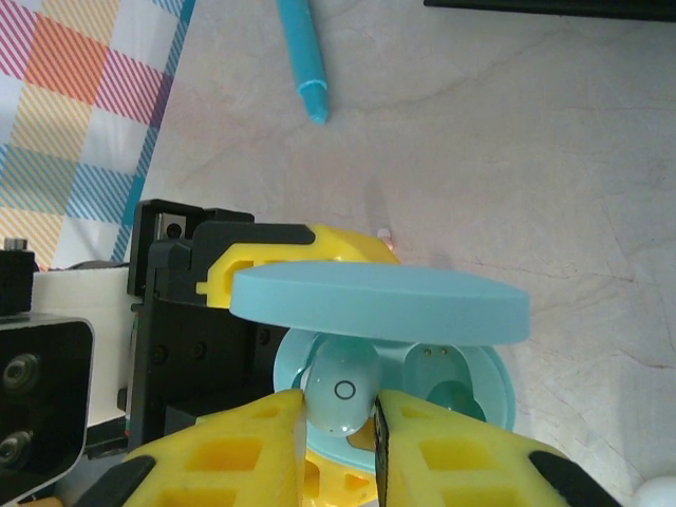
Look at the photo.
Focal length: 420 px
**For the fingertips to meet the teal pen, what sideways, vertical and forward/back shift is required? (in centimeters) Answer in JSON. Use signs: + is right and down and forward.**
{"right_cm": -3.0, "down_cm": -6.9, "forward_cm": 39.9}

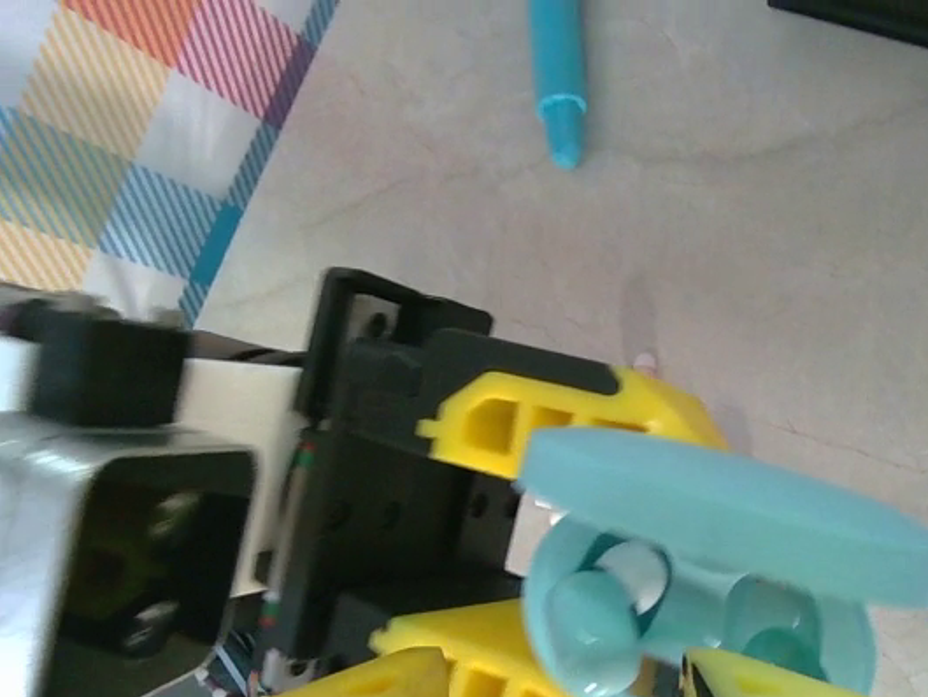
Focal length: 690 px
**For the fingertips to meet the teal pen, what sideways, vertical and forward/back shift is required? (in centimeters) Answer in JSON. Count right and down and forward as positive.**
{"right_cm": -0.2, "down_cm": -6.7, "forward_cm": 39.5}

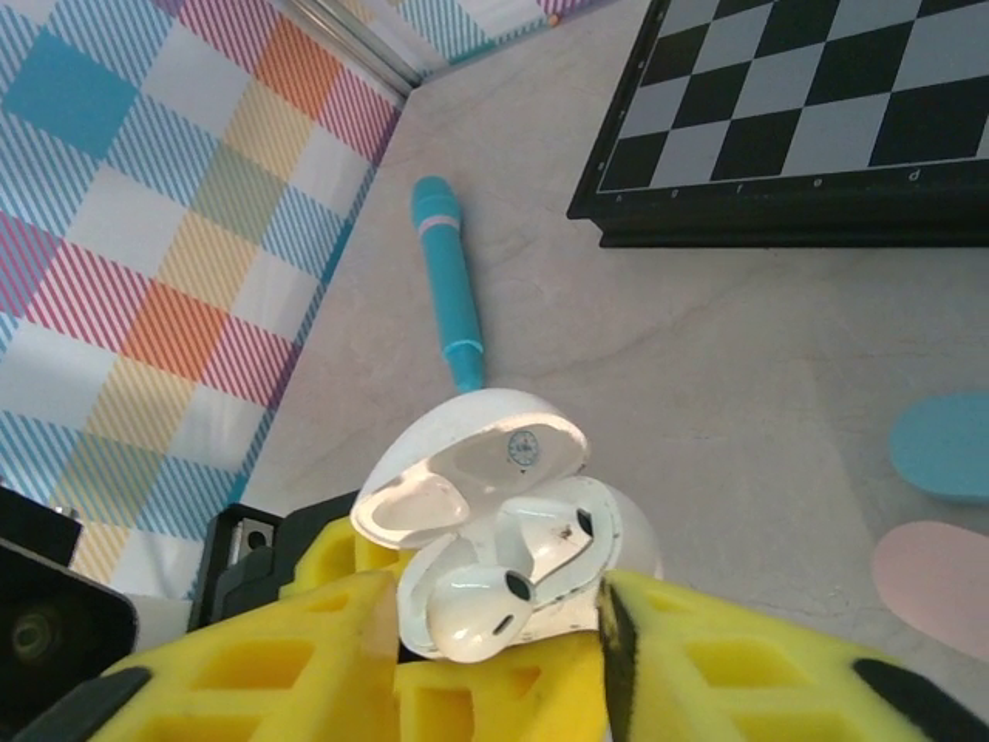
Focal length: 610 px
**For the fingertips to meet the white lid, what sideways, vertical and forward/back shift is required? (in centimeters) Answer in JSON. Use signs: + is right and down and forward.**
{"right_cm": -0.2, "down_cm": -1.6, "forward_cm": 1.8}

